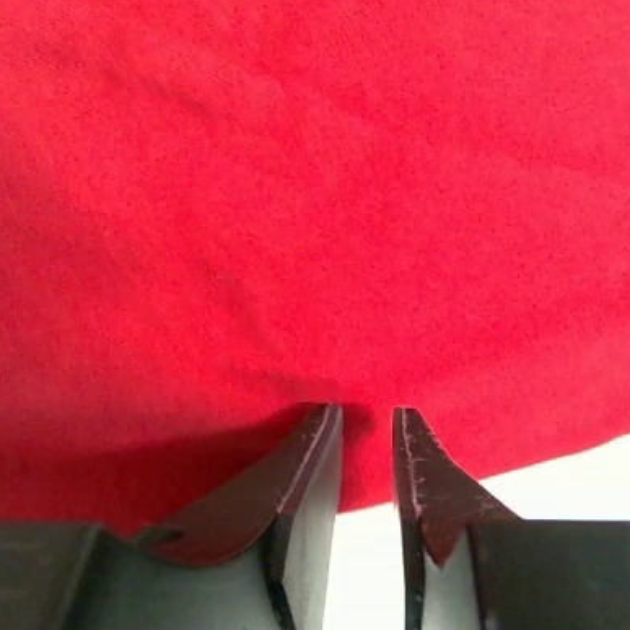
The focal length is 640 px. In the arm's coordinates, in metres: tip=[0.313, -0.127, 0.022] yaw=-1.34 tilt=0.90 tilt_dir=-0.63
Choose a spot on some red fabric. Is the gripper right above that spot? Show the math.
Red fabric: pixel (539, 201)
Spot straight below the gripper: (344, 411)
Error right in the image: about 0.073 m
Error up in the image: about 0.043 m
Image right, in the arm's axes = (cos(yaw), sin(yaw)) = (cos(-1.34), sin(-1.34)) = (0.229, -0.973)
Image up, in the arm's axes = (-sin(yaw), cos(yaw)) = (0.973, 0.229)
Move = error right * image right + error up * image up = 0.073 * (0.229, -0.973) + 0.043 * (0.973, 0.229) = (0.059, -0.061) m
New position = tip + move = (0.313, -0.127) + (0.059, -0.061) = (0.372, -0.188) m
Distance to move = sqrt(0.059^2 + (-0.061)^2) = 0.085 m
Lined up (within 0.02 m)? 0.085 >= 0.02, so no
